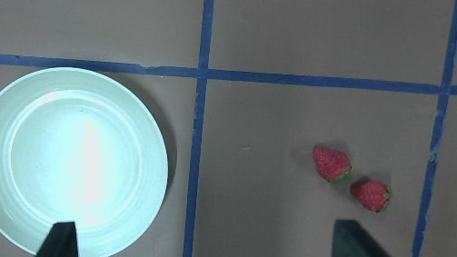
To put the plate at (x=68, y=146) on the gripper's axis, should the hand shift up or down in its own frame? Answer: Down
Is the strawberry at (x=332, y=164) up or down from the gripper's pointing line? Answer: Down
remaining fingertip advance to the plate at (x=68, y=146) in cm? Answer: About 27.0 centimetres
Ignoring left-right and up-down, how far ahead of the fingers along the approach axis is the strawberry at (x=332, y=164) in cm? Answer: About 24.6 centimetres
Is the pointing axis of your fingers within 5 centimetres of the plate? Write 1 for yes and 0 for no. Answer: 0
